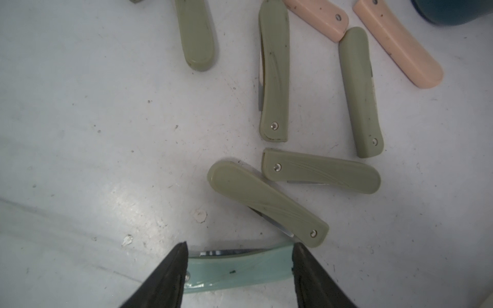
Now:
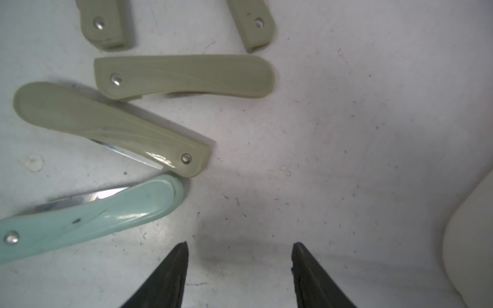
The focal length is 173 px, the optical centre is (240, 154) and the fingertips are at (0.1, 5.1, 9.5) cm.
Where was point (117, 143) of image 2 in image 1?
[271, 215]
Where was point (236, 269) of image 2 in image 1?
out of view
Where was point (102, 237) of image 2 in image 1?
[247, 286]
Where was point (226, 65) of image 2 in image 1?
[349, 168]
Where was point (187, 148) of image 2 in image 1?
[316, 226]
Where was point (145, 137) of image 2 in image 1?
[291, 213]
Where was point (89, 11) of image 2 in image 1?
[270, 117]
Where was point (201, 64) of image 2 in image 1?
[333, 164]
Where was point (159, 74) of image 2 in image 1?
[304, 168]
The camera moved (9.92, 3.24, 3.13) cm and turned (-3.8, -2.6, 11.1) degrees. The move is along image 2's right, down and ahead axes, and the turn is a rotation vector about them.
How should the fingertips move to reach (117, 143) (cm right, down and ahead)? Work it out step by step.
In image 1: (271, 215)
Lens distortion: small
Without the rotation = (271, 215) rotated by (3.8, 2.6, -11.1) degrees = (288, 195)
Parallax in x = 288 - 117 = 171 px
Pixels from centre = 288 - 240 = 48 px
Depth = (focal length × move right - pixels from centre × move ahead) / parallax = (173 × 9.92 - 48 × 3.13) / 171 = (1716.16 - 150.24) / 171 = 1565.92 / 171 = 9.2 cm
Right of the camera = (x - centre x) × depth / focal length = (117 - 240) × 9.2 / 173 = -6.5 cm
Down from the camera = (y - centre y) × depth / focal length = (143 - 154) × 9.2 / 173 = -0.6 cm
Offset = (right, down, depth) - fingertips = (-6.5, -0.6, 9.2) - (0.1, 5.1, 9.5) = (-6.6, -5.7, -0.3) cm
Between the fingers? no
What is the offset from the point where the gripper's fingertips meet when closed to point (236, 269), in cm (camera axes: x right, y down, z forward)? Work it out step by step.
In image 1: out of view, so can't triangulate
Depth ≈ 11.1 cm
Right of the camera ≈ -0.3 cm
Down from the camera ≈ 6.9 cm
Offset = (right, down, depth) - fingertips = (-0.3, 6.9, 11.1) - (0.1, 5.1, 9.5) = (-0.4, 1.8, 1.6) cm
Between the fingers? no
